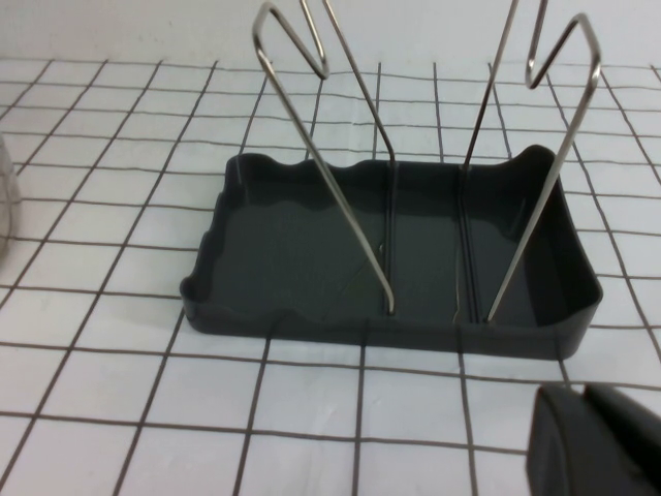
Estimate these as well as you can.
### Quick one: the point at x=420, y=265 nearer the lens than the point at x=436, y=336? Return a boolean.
False

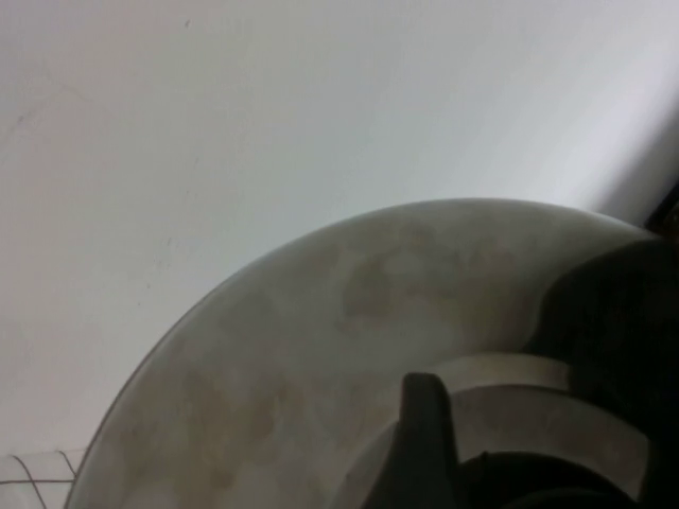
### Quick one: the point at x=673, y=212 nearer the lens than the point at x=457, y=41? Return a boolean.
False

